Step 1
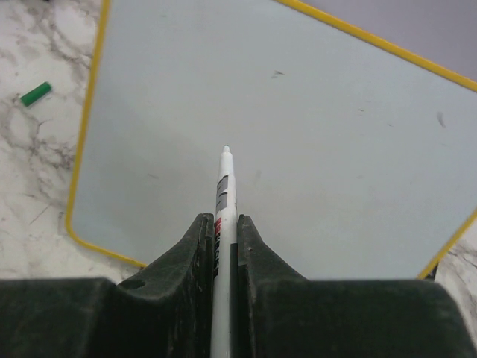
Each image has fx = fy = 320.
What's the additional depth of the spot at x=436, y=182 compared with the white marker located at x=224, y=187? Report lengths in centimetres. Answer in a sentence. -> Along the optical axis, the spot at x=436, y=182 is offset behind the white marker located at x=224, y=187 by 11.0 cm.
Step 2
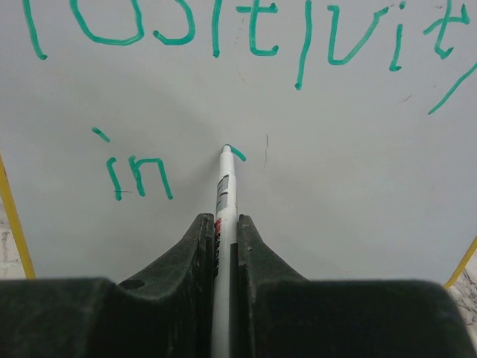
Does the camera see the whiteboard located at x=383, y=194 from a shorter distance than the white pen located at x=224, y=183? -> Nope
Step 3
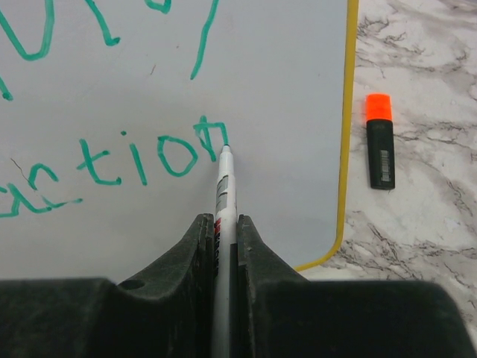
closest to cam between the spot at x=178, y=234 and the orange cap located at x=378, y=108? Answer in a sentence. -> In the comparison between the spot at x=178, y=234 and the orange cap located at x=378, y=108, the closer to the camera is the spot at x=178, y=234.
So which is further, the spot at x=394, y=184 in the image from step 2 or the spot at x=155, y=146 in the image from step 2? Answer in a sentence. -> Ranking the spot at x=394, y=184 in the image from step 2 and the spot at x=155, y=146 in the image from step 2 by depth, the farther comes out as the spot at x=394, y=184 in the image from step 2.
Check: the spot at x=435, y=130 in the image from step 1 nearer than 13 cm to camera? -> Nope
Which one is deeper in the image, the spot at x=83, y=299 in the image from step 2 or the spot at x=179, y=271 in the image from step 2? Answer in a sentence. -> Between the spot at x=179, y=271 in the image from step 2 and the spot at x=83, y=299 in the image from step 2, the greater distance from the camera belongs to the spot at x=179, y=271 in the image from step 2.
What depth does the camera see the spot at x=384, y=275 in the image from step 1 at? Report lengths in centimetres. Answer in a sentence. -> The image puts the spot at x=384, y=275 in the image from step 1 at a depth of 31.5 cm.
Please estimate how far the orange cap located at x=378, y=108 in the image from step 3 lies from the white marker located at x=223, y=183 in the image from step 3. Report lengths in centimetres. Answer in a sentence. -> The Euclidean distance from the orange cap located at x=378, y=108 in the image from step 3 to the white marker located at x=223, y=183 in the image from step 3 measures 25.1 cm.
